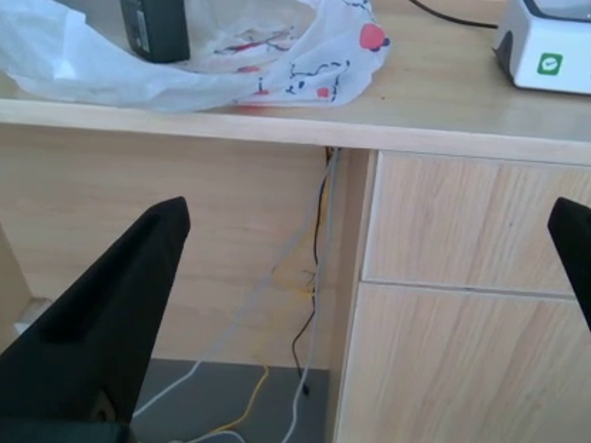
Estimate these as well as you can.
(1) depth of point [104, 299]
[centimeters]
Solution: The depth is 9.4 centimeters.
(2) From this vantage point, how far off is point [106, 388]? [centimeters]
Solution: About 8.5 centimeters.
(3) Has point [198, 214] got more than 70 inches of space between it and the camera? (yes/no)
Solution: no
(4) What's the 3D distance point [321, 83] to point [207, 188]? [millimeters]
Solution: Approximately 624 millimeters.
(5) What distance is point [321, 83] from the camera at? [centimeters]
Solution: It's 34.6 centimeters away.
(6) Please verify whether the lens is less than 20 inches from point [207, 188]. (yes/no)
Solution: no
